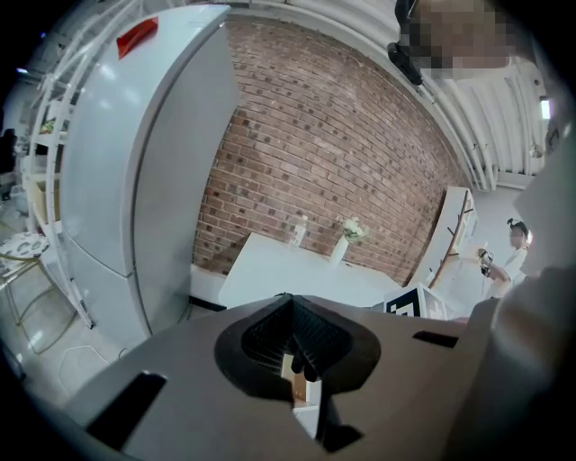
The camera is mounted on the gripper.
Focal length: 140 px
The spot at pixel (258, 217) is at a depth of 83cm.
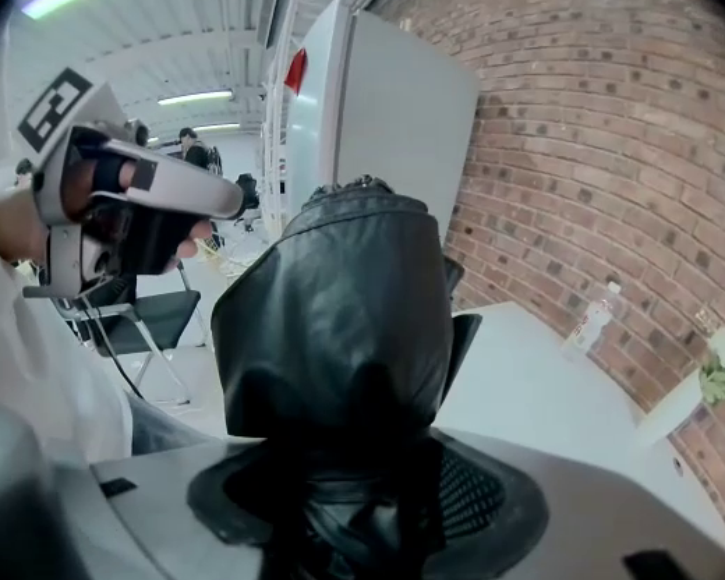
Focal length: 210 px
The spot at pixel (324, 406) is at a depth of 8cm.
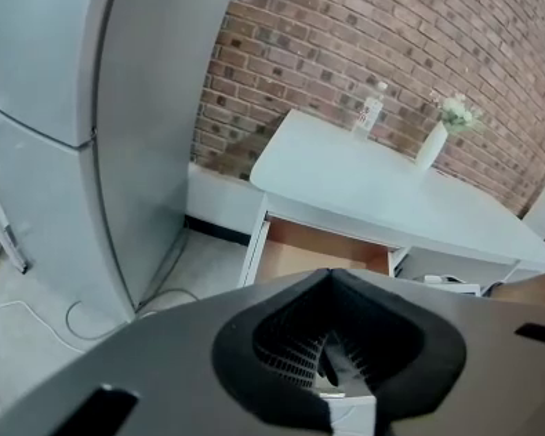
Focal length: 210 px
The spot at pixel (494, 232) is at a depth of 39cm.
